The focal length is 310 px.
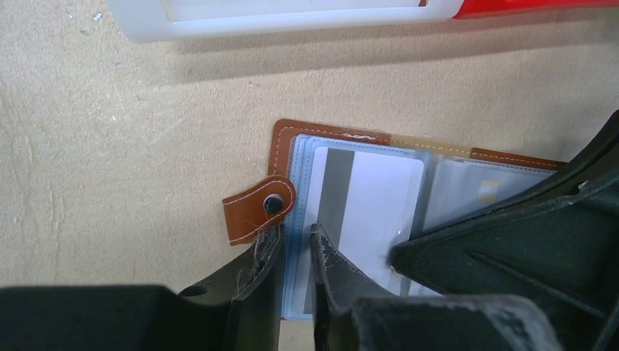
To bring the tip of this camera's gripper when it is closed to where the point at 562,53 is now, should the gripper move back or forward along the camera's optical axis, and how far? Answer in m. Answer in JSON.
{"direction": "forward", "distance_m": 0.019}

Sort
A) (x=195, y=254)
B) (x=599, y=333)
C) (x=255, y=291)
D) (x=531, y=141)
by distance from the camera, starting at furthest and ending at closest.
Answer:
(x=531, y=141) → (x=195, y=254) → (x=599, y=333) → (x=255, y=291)

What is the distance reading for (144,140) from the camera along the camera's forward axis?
13.6 centimetres

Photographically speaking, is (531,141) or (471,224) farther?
(531,141)

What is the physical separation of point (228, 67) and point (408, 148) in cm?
9.5

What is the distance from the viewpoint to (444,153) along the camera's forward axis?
165 millimetres

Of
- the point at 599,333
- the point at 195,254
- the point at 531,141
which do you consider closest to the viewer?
the point at 599,333

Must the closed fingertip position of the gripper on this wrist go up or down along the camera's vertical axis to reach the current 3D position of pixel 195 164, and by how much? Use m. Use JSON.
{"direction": "up", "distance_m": 0.031}

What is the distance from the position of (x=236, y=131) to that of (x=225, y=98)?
15 mm

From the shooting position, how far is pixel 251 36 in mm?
136

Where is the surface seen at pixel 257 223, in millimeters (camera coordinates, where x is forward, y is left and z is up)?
(151, 28, -22)

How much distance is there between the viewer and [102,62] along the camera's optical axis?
127 millimetres

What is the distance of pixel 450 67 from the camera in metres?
0.157

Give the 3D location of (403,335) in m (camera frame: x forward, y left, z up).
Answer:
(0.030, -0.008, -0.015)

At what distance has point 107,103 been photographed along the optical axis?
0.428ft

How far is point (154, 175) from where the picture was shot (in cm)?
14.0

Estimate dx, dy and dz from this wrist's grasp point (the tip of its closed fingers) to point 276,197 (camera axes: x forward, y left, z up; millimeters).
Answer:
(0, 10, 16)

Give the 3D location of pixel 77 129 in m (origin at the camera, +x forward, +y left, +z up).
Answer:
(0.130, 0.100, 0.021)

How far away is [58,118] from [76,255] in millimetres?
61

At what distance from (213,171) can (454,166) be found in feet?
0.389

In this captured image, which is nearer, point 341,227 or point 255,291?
point 255,291

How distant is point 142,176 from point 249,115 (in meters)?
0.055

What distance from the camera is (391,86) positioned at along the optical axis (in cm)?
15.3

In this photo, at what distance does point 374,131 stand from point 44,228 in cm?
15.7

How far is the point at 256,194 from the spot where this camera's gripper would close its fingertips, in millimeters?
26

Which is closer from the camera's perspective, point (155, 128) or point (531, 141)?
point (155, 128)

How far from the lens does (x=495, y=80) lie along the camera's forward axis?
163mm
